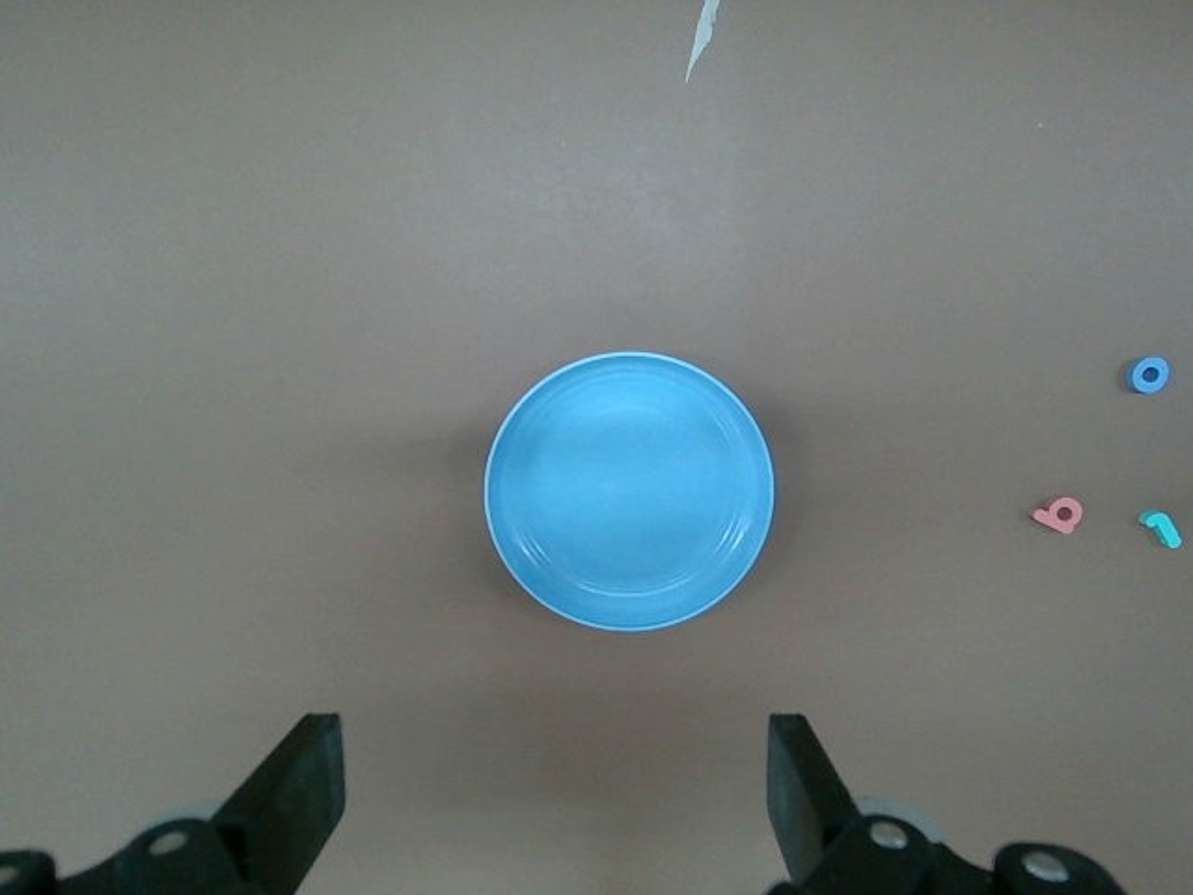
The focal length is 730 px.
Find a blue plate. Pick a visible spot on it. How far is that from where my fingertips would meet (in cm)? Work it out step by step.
Where the fingertips would meet: at (557, 728), depth ≈ 16.4 cm
Blue plate: at (627, 476), depth ≈ 51.1 cm
Ahead = object depth - fingertip depth = 51.1 - 16.4 = 34.7 cm
Right of the fingertips ≈ 2.8 cm
Down from the fingertips ≈ -4.8 cm
Total distance = sqrt(ahead^2 + right^2 + down^2) = sqrt(34.7^2 + 2.8^2 + (-4.8)^2) = 35.1 cm
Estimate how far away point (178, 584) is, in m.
0.536
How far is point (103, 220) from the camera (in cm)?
48.0
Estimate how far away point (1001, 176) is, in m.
0.470
